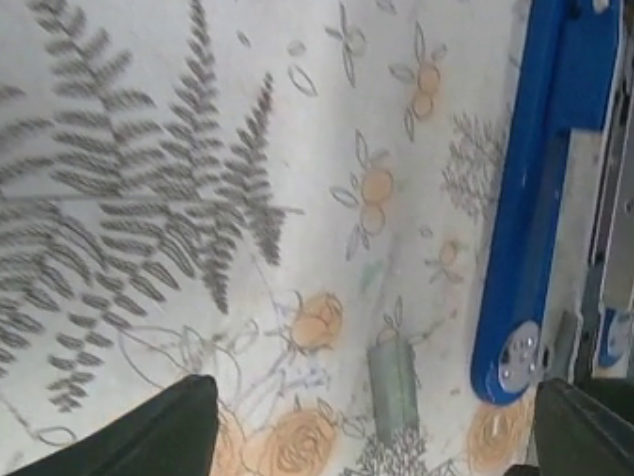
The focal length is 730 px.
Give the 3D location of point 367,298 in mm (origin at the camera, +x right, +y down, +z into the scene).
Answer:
(16, 19, 226)

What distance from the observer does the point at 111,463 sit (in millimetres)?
100

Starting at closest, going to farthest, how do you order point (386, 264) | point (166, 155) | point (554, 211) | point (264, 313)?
point (166, 155), point (264, 313), point (386, 264), point (554, 211)

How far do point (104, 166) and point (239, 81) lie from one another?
0.04m

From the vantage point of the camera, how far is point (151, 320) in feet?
0.59

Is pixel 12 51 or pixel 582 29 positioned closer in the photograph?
pixel 12 51

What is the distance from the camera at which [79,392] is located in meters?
0.17

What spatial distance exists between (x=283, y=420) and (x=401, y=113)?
0.10m

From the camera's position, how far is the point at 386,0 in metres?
0.21

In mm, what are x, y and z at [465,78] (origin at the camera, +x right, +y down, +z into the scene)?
(48, -51, 235)

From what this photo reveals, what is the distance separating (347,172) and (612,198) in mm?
100

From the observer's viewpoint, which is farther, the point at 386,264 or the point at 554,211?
the point at 554,211

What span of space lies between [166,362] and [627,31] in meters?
0.18

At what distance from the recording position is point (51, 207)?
0.528 ft

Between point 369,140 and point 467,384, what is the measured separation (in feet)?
0.35

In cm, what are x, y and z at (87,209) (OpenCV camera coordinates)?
(-5.0, -0.6, 16.6)

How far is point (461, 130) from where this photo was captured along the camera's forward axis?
0.783 feet

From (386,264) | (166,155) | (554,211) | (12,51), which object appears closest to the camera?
(12,51)

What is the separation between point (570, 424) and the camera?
118 millimetres

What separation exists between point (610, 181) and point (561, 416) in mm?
142

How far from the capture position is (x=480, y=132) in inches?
9.66

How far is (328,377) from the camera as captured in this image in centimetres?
22.2

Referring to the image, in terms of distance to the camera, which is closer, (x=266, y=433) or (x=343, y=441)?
(x=266, y=433)
